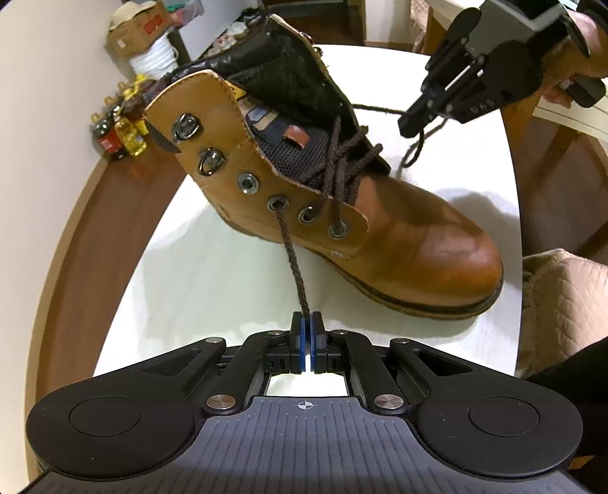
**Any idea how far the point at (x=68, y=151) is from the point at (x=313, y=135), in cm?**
173.5 cm

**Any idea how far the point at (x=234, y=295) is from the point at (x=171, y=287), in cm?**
7.3 cm

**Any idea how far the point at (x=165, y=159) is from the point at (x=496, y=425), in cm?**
165.0 cm

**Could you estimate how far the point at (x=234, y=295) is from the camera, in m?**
0.257 m

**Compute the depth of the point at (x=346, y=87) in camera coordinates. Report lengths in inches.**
14.5 in

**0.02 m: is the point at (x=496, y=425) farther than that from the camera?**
Yes

